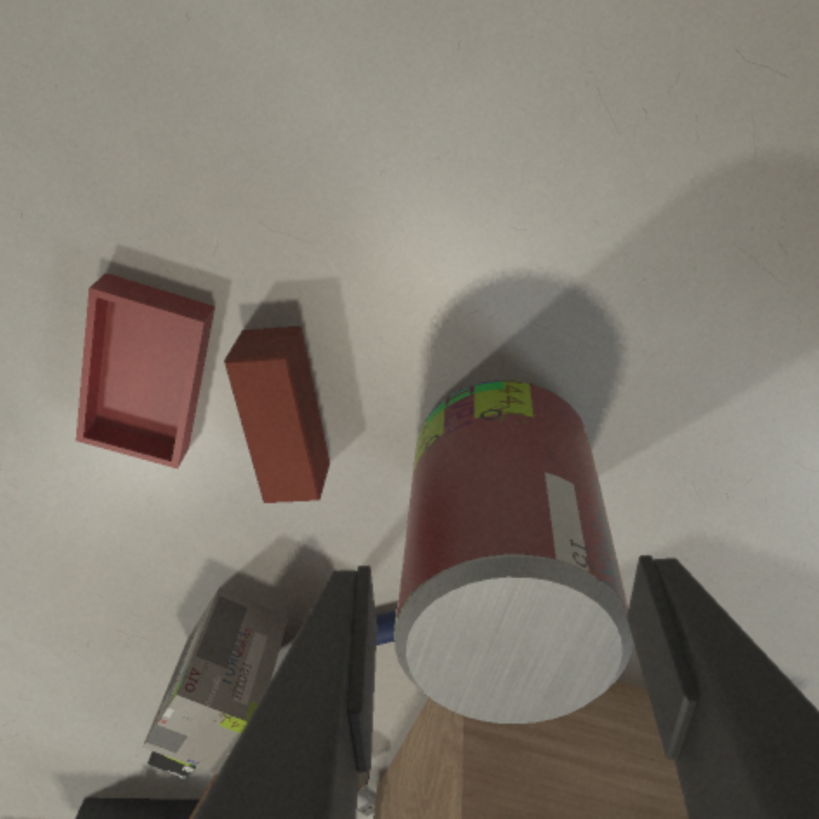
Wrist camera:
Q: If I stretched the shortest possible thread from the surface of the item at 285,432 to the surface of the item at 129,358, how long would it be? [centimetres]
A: 1.2
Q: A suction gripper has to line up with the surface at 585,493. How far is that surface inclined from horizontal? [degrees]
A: 89
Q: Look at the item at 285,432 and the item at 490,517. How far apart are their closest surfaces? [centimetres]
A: 3.8
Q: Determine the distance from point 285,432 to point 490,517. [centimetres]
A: 9.9
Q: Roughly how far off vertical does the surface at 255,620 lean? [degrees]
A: 0
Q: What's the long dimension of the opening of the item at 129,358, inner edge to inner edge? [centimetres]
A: 6.6
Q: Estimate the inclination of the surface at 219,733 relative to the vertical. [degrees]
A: 90
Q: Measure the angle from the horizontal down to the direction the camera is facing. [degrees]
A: 58
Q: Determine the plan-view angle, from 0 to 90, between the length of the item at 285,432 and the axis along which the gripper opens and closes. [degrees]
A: 86
